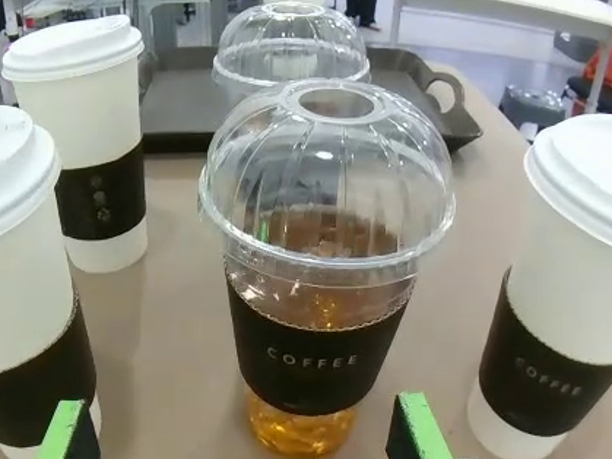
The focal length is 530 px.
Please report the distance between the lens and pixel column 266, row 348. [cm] 19 centimetres
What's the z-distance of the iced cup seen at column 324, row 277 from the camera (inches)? 6 inches
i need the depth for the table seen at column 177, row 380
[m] 0.29 metres
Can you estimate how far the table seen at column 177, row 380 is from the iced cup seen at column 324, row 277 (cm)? 17 centimetres
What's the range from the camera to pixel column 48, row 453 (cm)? 10 centimetres
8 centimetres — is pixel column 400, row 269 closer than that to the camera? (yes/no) no
